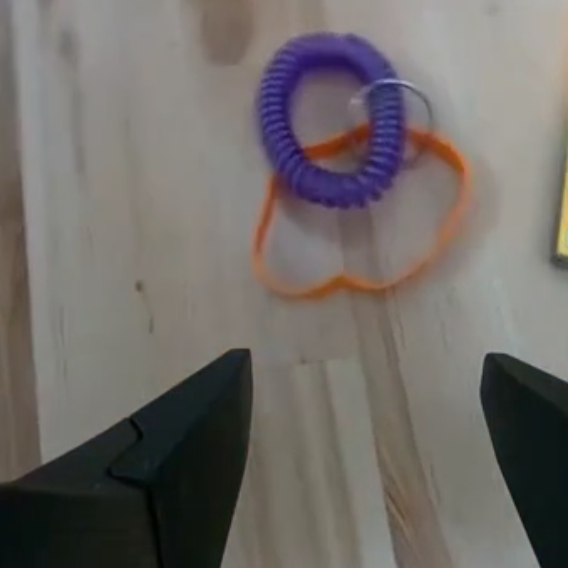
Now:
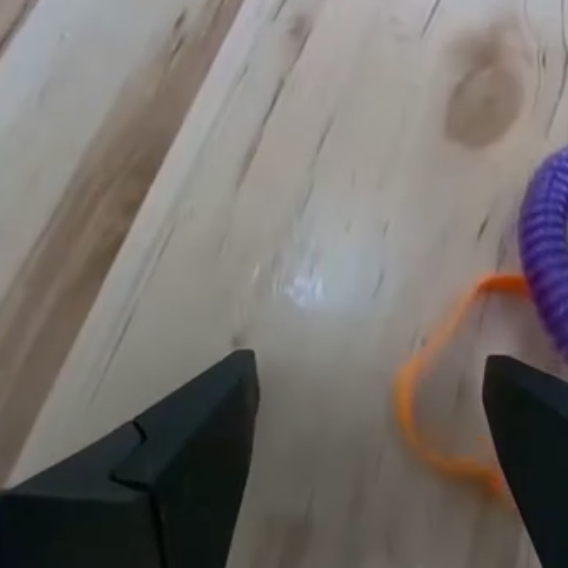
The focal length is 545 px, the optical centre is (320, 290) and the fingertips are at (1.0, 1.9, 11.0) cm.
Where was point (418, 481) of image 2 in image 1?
[298, 309]
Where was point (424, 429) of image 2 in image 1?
[286, 280]
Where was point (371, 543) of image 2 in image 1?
[289, 360]
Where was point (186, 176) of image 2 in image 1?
[45, 200]
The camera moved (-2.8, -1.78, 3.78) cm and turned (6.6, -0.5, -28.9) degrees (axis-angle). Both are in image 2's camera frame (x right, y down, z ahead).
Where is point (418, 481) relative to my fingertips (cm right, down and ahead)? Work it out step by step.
Match in image 1: (298, 309)
Lens distortion: small
Corrected for the turn = (298, 309) rotated by (-6.6, 0.5, 28.9) degrees = (280, 358)
Parallax in x = 280 - 418 = -138 px
Pixels from centre = 280 - 320 = -40 px
Depth = (focal length * move right - pixels from centre * move ahead) / parallax = (545 * (-2.8) - (-40) * 3.78) / (-138) = (-1526 - (-151.2)) / (-138) = -1374.8 / (-138) = 10.0 cm
Right of the camera = (x - centre x) * depth / focal length = (418 - 320) * 10.0 / 545 = 1.8 cm
Down from the camera = (y - centre y) * depth / focal length = (481 - 290) * 10.0 / 545 = 3.5 cm
Offset = (right, down, depth) - fingertips = (1.8, 3.5, 10.0) - (1.0, 1.9, 11.0) = (0.8, 1.6, -1.0) cm
Between the fingers? maybe
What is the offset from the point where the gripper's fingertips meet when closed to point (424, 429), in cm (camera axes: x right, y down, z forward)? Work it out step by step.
Match in image 1: (286, 280)
Lens distortion: small
Corrected for the turn = (286, 280) rotated by (-6.6, 0.5, 28.9) degrees = (284, 326)
Parallax in x = 284 - 424 = -140 px
Pixels from centre = 284 - 320 = -36 px
Depth = (focal length * move right - pixels from centre * move ahead) / parallax = (545 * (-2.8) - (-36) * 3.78) / (-140) = (-1526 - (-136.08)) / (-140) = -1389.92 / (-140) = 9.9 cm
Right of the camera = (x - centre x) * depth / focal length = (424 - 320) * 9.9 / 545 = 1.9 cm
Down from the camera = (y - centre y) * depth / focal length = (429 - 290) * 9.9 / 545 = 2.5 cm
Offset = (right, down, depth) - fingertips = (1.9, 2.5, 9.9) - (1.0, 1.9, 11.0) = (0.9, 0.6, -1.1) cm
Between the fingers? yes
